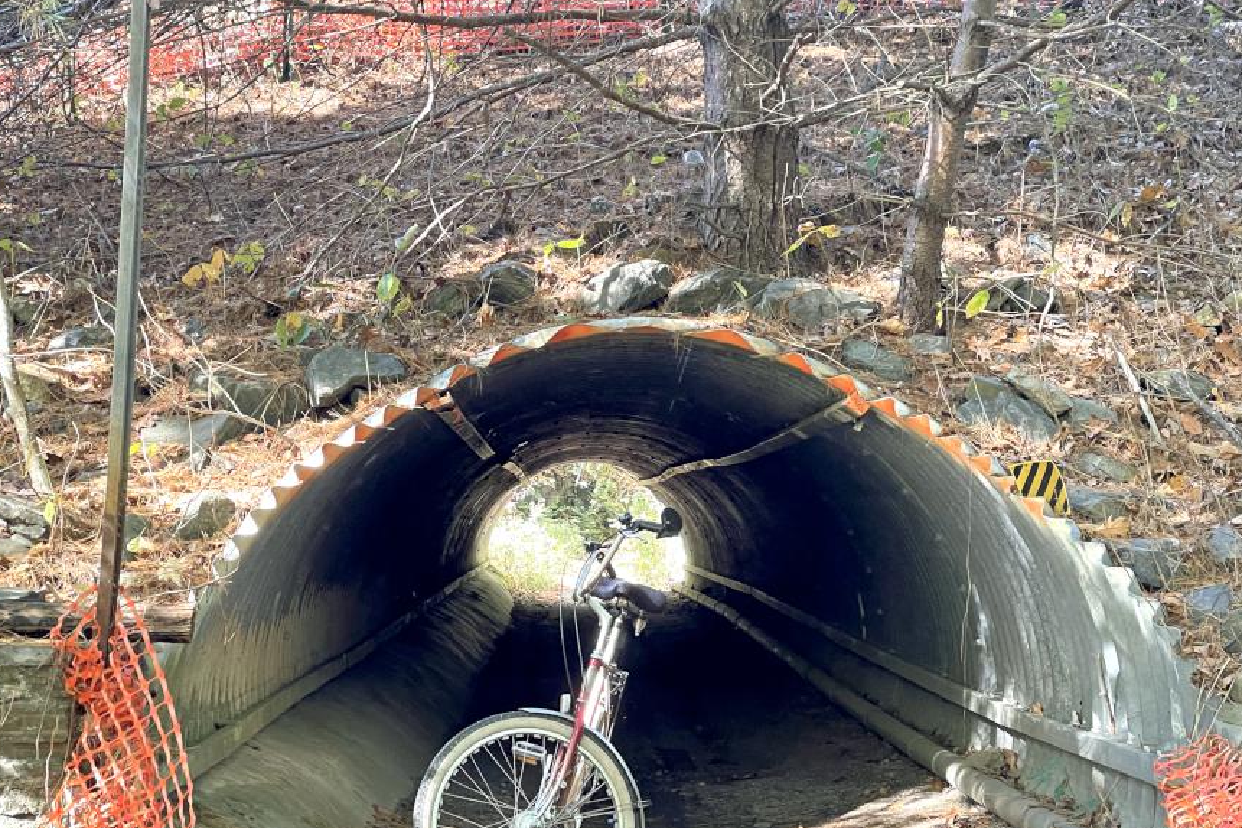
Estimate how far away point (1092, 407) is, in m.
7.547
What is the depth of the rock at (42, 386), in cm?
813.3
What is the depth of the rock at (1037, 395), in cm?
761.7
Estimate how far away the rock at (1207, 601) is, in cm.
548.8
